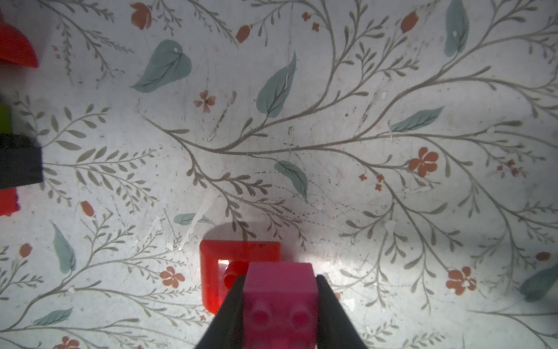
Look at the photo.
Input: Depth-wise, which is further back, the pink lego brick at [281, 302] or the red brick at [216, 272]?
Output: The red brick.
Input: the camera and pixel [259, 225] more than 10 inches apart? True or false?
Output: False.
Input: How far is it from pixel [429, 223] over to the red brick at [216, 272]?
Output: Approx. 5.0 inches.
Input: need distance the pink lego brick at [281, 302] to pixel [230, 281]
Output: Approx. 1.7 inches.
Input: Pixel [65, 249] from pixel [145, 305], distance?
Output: Approx. 2.3 inches.
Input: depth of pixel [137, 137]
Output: Approx. 4.2 inches.
